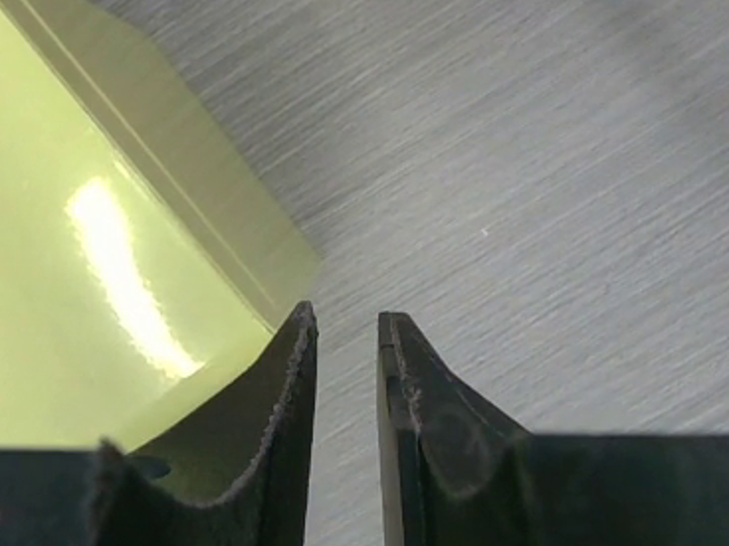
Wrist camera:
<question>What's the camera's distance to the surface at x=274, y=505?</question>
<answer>0.069 metres</answer>
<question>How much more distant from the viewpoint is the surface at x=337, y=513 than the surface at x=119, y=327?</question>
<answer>0.205 metres</answer>
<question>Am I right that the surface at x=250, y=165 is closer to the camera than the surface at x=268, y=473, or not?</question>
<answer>No</answer>
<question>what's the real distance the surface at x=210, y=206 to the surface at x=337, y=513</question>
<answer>0.230 metres</answer>
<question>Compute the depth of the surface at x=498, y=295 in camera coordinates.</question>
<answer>0.410 metres</answer>
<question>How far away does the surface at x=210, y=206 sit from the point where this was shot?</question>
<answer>0.259 metres</answer>
